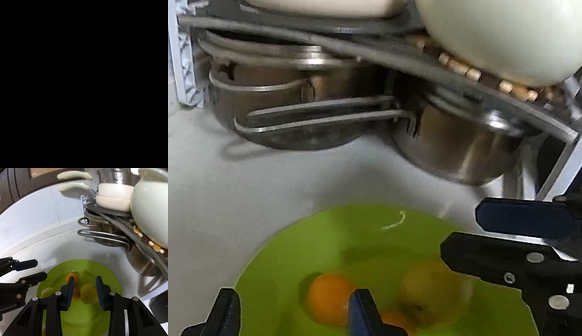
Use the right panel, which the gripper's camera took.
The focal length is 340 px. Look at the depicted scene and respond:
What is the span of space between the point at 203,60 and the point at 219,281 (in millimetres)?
246

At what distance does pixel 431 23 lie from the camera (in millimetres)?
244

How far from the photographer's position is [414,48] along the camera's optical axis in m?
0.264

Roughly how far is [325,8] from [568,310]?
26.7cm

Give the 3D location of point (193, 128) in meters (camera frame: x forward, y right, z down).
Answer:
(0.334, -0.197, -0.049)

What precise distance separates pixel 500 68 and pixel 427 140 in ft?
0.379

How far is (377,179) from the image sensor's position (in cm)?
32.8

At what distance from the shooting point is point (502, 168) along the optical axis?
1.166ft

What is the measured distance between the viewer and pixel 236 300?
0.330 ft

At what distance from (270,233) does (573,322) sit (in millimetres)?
225

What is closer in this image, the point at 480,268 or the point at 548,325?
the point at 548,325

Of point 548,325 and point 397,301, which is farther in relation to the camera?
point 397,301

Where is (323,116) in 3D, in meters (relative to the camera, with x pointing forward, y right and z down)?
(0.278, -0.042, -0.044)

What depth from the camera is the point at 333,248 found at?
0.790 feet

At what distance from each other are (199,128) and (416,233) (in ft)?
0.836

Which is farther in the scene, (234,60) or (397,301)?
(234,60)

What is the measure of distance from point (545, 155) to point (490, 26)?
0.802 ft

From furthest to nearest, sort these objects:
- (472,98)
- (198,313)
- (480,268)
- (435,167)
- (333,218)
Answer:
1. (435,167)
2. (472,98)
3. (333,218)
4. (198,313)
5. (480,268)

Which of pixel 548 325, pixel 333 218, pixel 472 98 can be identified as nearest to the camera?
pixel 548 325

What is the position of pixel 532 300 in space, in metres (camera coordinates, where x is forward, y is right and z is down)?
(0.101, 0.056, 0.042)

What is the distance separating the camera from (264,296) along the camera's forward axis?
0.636 ft

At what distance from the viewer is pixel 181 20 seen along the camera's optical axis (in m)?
0.274

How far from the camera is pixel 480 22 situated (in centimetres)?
21.2
